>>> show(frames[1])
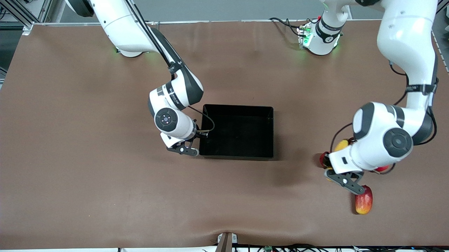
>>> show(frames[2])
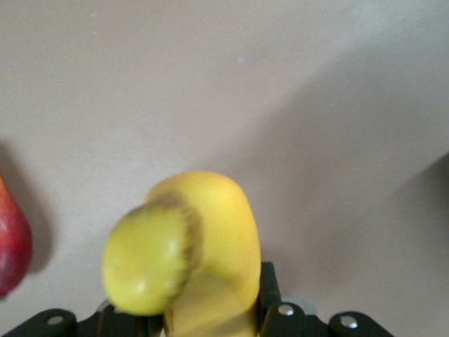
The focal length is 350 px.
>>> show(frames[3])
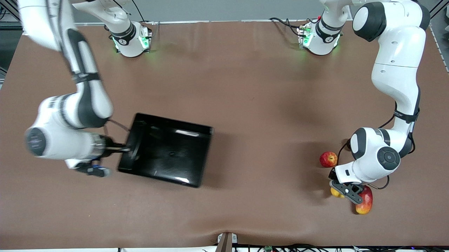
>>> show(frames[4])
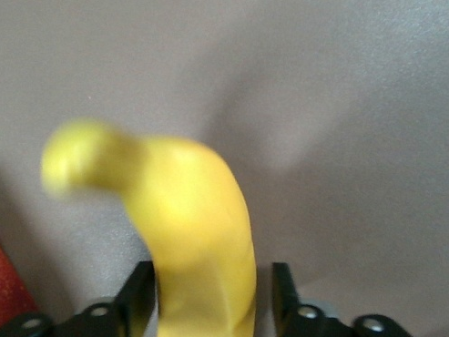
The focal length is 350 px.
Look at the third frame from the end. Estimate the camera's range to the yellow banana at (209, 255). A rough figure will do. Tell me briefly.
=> The yellow banana at (209, 255) sits about 12 cm away.
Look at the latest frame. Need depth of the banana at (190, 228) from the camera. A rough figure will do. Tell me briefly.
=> The camera is 14 cm from the banana at (190, 228).
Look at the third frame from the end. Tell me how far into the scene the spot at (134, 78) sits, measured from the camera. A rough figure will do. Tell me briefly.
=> 30 cm or so.
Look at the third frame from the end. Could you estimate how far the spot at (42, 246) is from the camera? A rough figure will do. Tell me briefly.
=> Maybe 32 cm.
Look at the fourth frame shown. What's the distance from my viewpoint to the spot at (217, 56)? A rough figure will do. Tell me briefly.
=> The camera is 16 cm from the spot at (217, 56).
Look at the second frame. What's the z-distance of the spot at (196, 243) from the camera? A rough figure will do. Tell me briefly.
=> Close to 11 cm.
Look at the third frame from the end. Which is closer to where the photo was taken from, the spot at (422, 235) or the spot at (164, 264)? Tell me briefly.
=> The spot at (164, 264) is closer.
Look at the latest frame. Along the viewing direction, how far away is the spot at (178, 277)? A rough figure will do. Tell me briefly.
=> It's 14 cm away.
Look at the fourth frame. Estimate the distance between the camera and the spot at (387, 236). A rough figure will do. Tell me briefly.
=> It's 16 cm away.
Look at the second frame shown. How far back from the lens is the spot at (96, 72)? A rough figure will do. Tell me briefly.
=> That's 30 cm.
